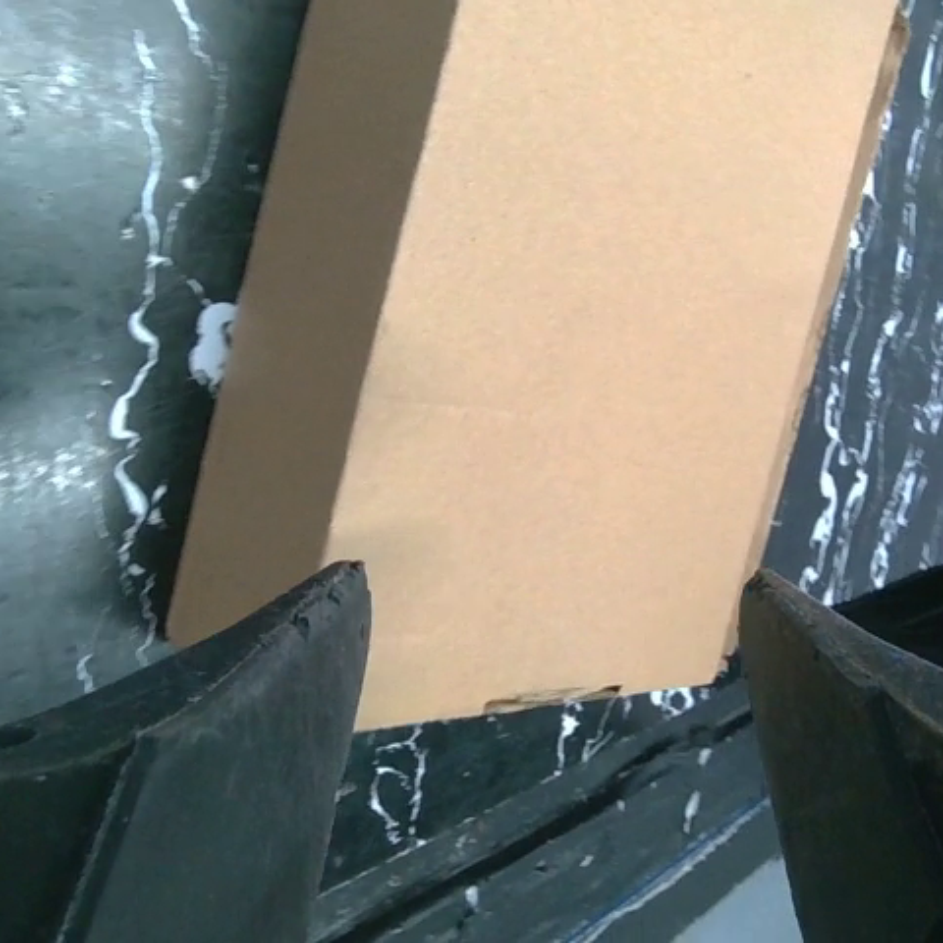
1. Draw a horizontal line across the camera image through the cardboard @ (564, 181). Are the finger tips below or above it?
In the camera image, the finger tips are below the cardboard @ (564, 181).
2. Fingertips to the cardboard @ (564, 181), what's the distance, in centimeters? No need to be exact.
About 10 centimeters from the cardboard @ (564, 181).
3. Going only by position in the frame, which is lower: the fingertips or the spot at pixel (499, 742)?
The spot at pixel (499, 742) is lower in the frame.
